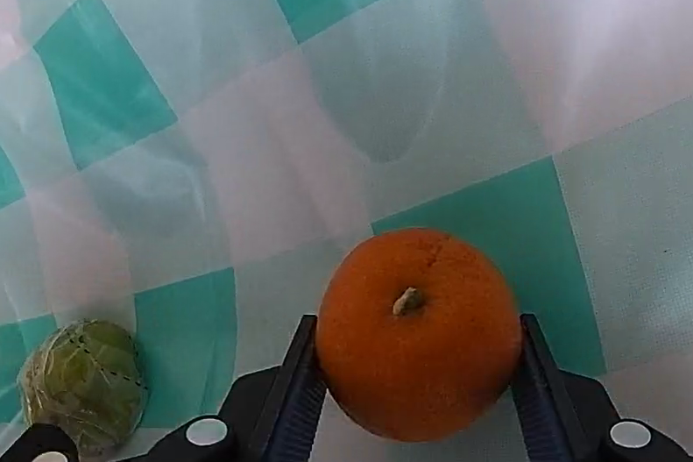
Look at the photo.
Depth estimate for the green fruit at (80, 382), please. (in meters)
It's about 0.153 meters away.
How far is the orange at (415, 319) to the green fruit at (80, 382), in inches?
It's about 5.3 inches.
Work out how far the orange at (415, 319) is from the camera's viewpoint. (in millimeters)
Close to 100 millimeters.
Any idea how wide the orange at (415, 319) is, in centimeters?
roughly 4.1 centimeters
